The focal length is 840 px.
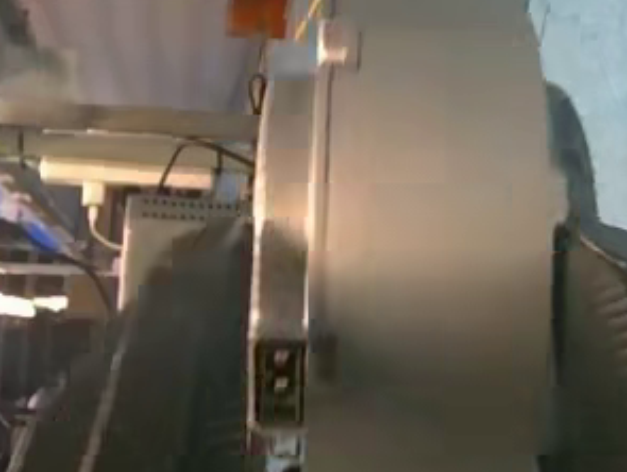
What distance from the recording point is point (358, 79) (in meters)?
0.097

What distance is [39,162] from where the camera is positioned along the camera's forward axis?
105.7 centimetres

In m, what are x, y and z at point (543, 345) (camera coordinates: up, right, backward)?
(-0.011, 0.023, -0.088)

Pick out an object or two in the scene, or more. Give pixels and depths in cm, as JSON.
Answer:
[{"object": "motor housing", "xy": [426, 279], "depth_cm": 8.7}]

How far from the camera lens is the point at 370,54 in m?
0.099

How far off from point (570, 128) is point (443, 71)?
0.063 ft

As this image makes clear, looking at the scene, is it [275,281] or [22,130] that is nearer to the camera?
[275,281]

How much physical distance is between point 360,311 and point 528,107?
0.099 feet

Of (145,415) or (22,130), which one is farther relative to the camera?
(22,130)

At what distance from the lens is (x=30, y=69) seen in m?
1.006

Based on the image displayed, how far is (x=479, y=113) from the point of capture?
93 millimetres

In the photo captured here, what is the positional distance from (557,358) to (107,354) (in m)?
0.046

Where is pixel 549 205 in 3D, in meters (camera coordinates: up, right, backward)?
(0.003, 0.025, -0.090)

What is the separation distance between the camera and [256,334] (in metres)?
0.086

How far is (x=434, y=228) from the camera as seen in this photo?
8.8 cm

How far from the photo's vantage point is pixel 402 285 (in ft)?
0.286
